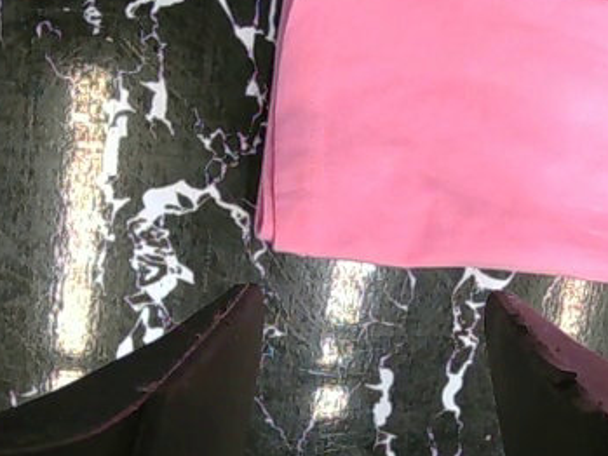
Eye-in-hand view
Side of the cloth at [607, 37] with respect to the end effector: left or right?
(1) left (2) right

(2) right

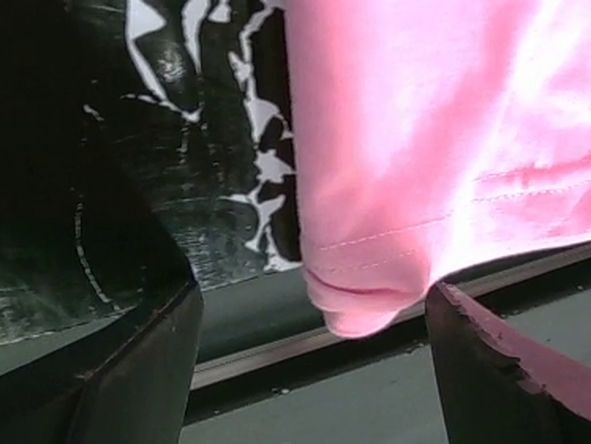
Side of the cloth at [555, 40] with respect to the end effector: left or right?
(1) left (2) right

(2) right

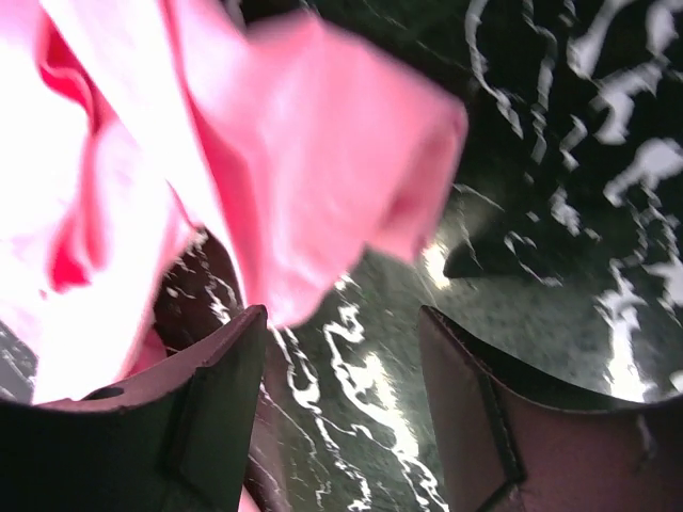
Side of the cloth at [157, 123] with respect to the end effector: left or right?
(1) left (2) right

(1) left

